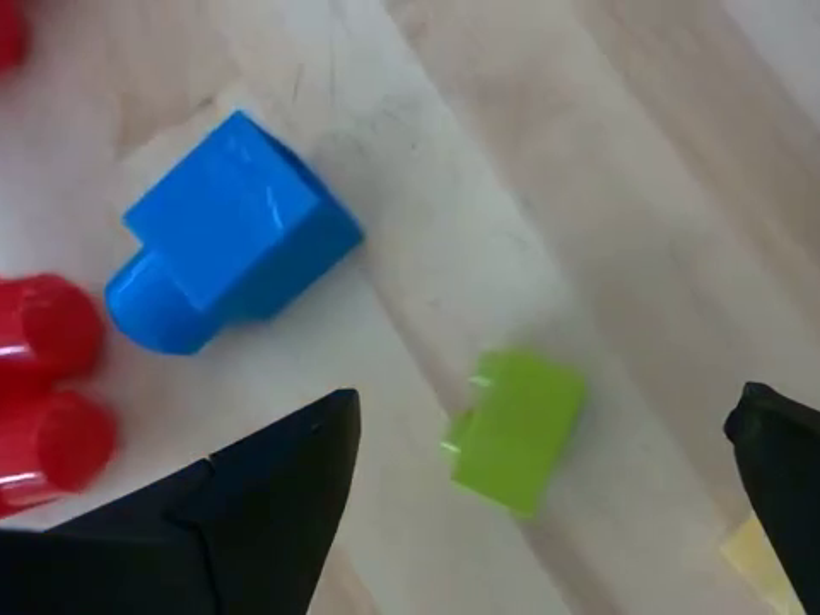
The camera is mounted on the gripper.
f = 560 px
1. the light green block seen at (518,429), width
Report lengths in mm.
A gripper closing on the light green block seen at (518,429) needs an opening of about 24 millimeters.
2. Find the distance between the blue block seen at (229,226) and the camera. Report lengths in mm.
The blue block seen at (229,226) lies at roughly 123 millimeters from the camera.
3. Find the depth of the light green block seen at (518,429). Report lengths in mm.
The estimated depth of the light green block seen at (518,429) from the camera is 132 millimeters.
